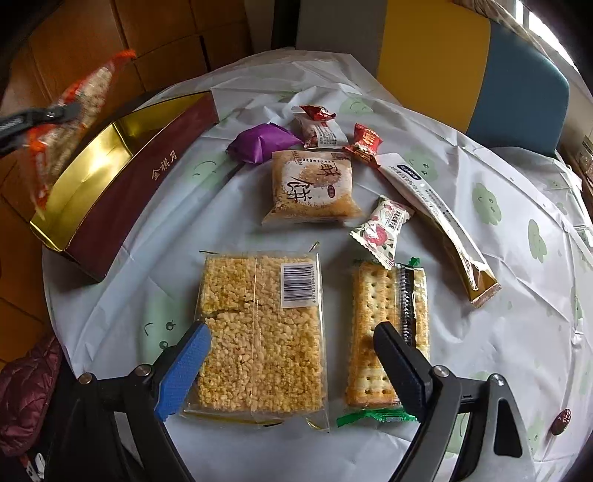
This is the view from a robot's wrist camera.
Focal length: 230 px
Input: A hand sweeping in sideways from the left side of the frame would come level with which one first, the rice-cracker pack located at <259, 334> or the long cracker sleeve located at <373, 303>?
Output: the rice-cracker pack
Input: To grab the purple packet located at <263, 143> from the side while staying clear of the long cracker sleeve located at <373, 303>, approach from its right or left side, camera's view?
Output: left
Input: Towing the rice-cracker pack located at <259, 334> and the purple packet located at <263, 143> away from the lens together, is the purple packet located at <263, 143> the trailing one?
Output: no
